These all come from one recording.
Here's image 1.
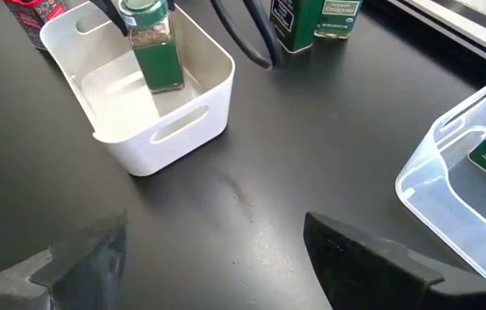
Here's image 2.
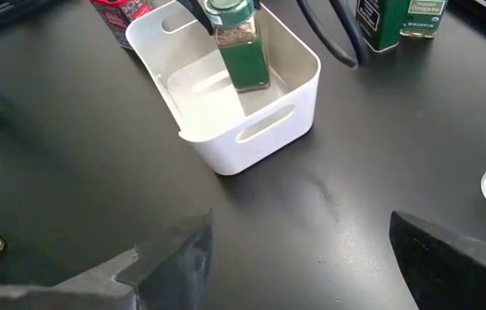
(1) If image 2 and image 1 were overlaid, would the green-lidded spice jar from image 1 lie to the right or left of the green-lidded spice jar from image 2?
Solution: left
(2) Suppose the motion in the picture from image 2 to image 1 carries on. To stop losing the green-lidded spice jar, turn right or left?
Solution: left
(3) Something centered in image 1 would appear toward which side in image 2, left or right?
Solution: right
